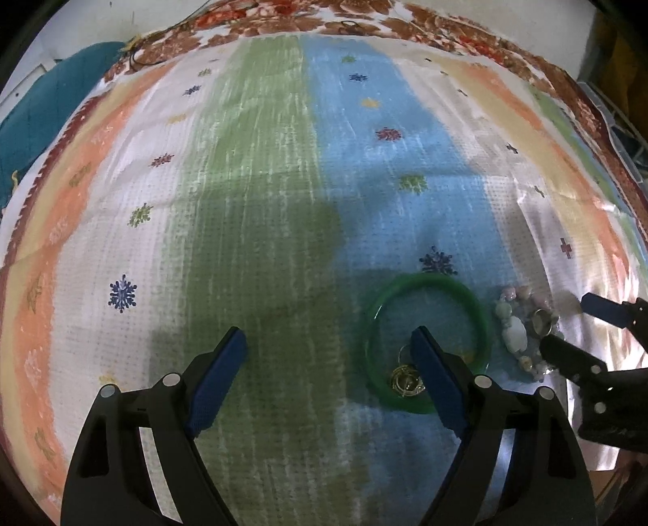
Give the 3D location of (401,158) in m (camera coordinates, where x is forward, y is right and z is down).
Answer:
(0.163, 0.053, -0.079)

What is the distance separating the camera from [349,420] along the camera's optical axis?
97 millimetres

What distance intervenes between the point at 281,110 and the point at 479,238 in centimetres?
18.6

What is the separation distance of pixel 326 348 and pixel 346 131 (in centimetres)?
15.7

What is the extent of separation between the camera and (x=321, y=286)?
0.406 feet

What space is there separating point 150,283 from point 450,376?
15.2cm

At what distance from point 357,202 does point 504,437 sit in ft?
0.553

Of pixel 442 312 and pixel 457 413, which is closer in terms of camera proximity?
pixel 457 413

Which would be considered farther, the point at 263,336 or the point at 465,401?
the point at 263,336

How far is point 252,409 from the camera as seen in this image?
0.095m

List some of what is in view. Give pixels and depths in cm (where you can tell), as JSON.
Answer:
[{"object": "green bangle", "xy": [482, 331]}, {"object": "striped cloth", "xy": [263, 202], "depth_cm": 14.2}]

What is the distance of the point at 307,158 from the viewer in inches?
6.25

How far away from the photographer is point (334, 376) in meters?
0.106

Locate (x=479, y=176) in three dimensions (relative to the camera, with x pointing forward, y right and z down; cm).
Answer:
(15.9, 11.8, -7.1)

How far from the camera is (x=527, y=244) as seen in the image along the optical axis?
137mm

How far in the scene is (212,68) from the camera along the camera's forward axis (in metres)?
0.226

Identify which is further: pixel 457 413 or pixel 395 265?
pixel 395 265

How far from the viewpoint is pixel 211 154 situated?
0.519 feet
